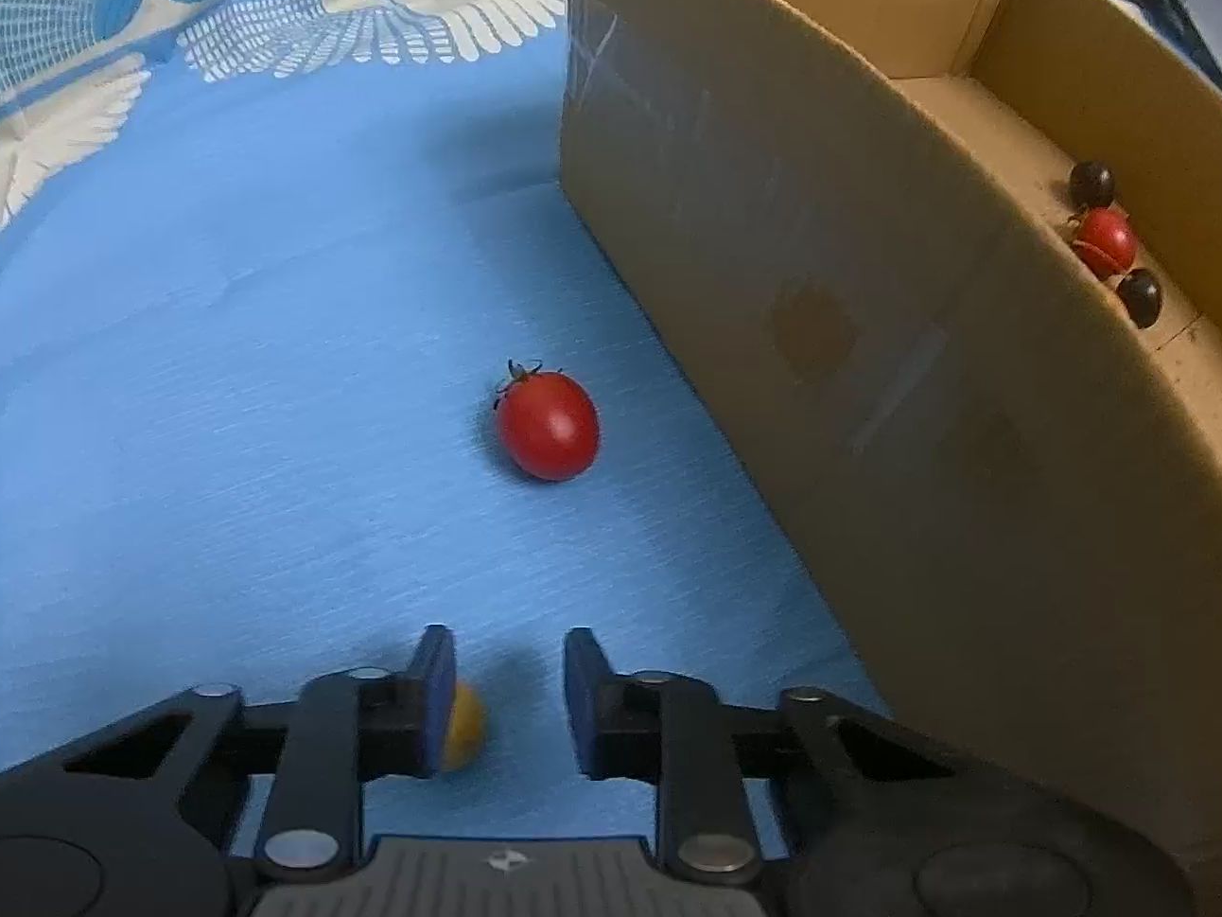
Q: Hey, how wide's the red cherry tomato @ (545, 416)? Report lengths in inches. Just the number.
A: 1.3
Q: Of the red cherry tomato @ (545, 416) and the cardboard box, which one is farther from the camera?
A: red cherry tomato
